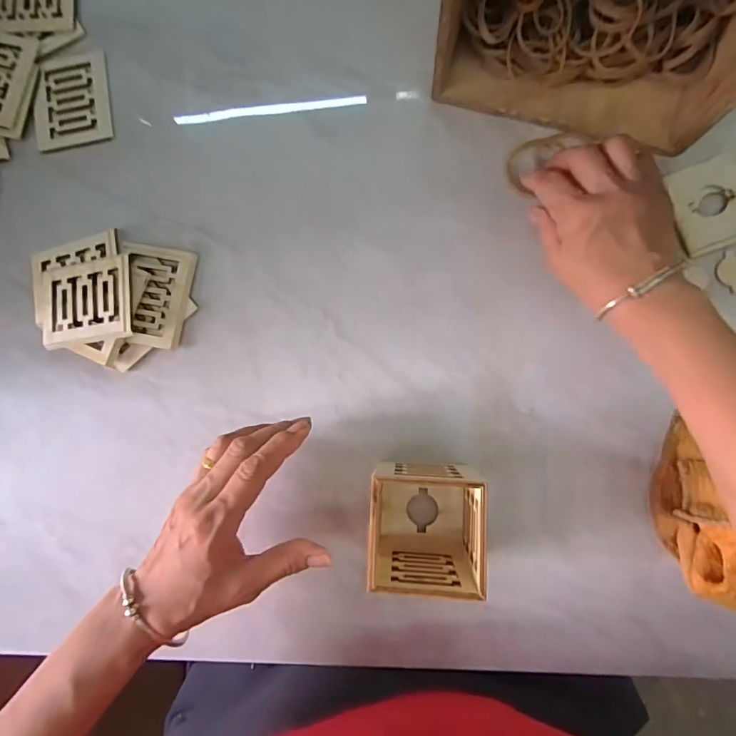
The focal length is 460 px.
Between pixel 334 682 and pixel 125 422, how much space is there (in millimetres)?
263

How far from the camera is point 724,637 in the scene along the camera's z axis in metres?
0.312

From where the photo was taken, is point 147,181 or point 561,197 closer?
point 561,197

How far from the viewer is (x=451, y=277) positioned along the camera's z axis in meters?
0.361

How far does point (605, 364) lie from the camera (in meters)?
0.342

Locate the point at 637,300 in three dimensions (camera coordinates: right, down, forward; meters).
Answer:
(0.164, -0.041, 0.278)

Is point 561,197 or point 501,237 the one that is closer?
point 561,197

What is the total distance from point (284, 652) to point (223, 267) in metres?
0.297

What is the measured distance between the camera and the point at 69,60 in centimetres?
39.3

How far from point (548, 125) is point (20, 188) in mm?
440

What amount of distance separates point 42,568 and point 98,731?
374 mm

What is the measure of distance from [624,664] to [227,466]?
12.17 inches

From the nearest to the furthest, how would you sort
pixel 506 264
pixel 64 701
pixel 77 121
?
pixel 64 701, pixel 506 264, pixel 77 121

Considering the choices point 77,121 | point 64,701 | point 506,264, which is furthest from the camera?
point 77,121

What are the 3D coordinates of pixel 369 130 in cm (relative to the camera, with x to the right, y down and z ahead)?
(0.1, -19.4, 37.5)

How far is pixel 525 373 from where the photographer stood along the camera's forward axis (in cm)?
34.7

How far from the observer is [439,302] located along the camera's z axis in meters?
0.359

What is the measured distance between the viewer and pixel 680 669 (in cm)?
31.9

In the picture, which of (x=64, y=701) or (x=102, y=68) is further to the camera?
(x=102, y=68)

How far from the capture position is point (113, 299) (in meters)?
0.355

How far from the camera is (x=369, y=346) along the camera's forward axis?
35.9cm

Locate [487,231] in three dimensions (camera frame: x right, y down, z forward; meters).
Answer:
(0.094, -0.108, 0.362)

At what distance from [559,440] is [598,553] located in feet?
0.277
